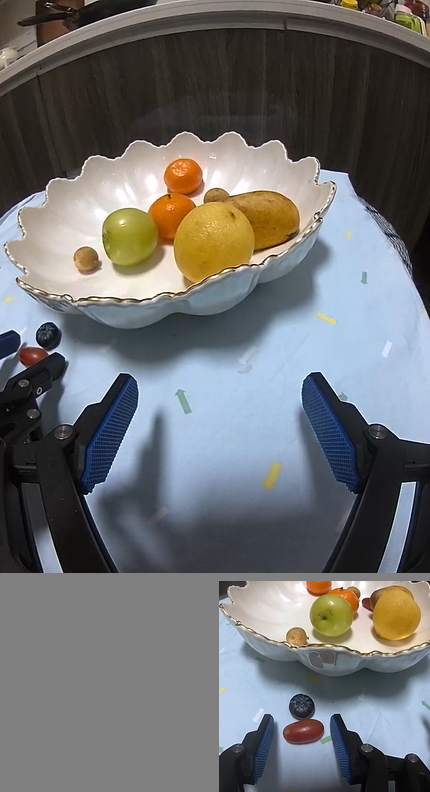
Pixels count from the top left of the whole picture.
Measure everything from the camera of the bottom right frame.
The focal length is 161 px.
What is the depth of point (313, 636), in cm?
18.7
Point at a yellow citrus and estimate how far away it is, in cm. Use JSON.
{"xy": [396, 616], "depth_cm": 13.4}
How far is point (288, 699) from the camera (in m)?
0.14
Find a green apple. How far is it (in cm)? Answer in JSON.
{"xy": [331, 615], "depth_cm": 15.1}
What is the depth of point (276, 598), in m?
0.24
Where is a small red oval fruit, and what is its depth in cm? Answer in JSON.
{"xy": [303, 731], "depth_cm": 11.2}
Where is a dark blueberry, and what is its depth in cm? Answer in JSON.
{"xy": [301, 706], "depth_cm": 12.6}
